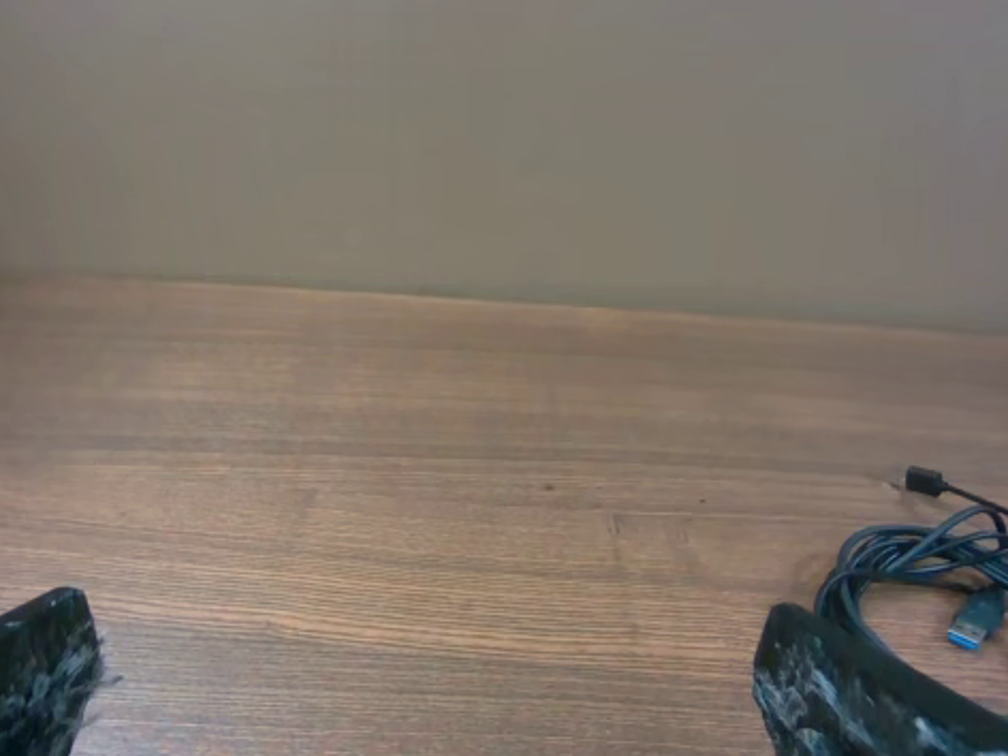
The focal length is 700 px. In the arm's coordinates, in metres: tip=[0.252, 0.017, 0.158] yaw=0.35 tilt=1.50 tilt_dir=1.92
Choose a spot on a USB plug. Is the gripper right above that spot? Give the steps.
USB plug: pixel (979, 620)
Where the gripper would land: below the picture
Error right in the picture ≈ 0.255 m
Error up in the picture ≈ 0.156 m
Picture right, in the arm's axes = (cos(yaw), sin(yaw)) = (cos(0.35), sin(0.35)) = (0.939, 0.343)
Picture up, in the arm's axes = (-sin(yaw), cos(yaw)) = (-0.343, 0.939)
Move = error right * picture right + error up * picture up = 0.255 * (0.939, 0.343) + 0.156 * (-0.343, 0.939) = (0.186, 0.234) m
Goal = tip + move = (0.252, 0.017) + (0.186, 0.234) = (0.438, 0.251) m
Distance to move = sqrt(0.186^2 + 0.234^2) = 0.299 m
Lined up (within 0.02 m)? 0.299 >= 0.02, so no
